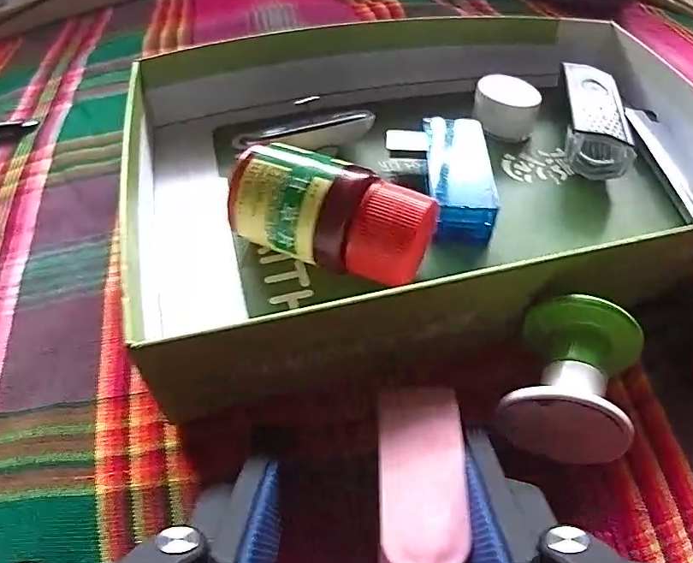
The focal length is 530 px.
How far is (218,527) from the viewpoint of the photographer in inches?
3.31

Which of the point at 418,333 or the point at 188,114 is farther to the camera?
the point at 188,114

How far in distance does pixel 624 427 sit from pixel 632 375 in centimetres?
4.0

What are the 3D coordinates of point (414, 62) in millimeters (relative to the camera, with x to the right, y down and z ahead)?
(30, -100, 226)

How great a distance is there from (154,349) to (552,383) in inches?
3.49

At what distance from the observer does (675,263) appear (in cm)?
14.2

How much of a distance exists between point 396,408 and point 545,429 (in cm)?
3.7

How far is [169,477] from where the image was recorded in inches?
4.74

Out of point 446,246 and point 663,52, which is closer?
point 446,246

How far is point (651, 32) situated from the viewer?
337 mm

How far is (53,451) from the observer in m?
0.123

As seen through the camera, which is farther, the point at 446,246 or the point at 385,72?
the point at 385,72

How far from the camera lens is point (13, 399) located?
0.434 ft

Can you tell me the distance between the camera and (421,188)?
186mm

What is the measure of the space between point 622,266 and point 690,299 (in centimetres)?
5.5

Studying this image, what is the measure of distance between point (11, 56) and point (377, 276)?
335 millimetres

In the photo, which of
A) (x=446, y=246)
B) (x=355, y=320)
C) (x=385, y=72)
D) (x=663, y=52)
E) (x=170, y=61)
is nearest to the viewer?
(x=355, y=320)

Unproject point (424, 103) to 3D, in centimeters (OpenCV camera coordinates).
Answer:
(3.4, -8.0, 22.5)

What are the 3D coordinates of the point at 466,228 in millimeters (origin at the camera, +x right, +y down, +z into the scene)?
(38, -17, 164)

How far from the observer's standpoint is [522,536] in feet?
0.251

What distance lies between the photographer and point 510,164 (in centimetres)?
19.9

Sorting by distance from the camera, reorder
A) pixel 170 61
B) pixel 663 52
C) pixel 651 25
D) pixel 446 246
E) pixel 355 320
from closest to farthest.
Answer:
pixel 355 320 → pixel 446 246 → pixel 170 61 → pixel 663 52 → pixel 651 25

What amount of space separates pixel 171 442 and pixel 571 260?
0.111 m
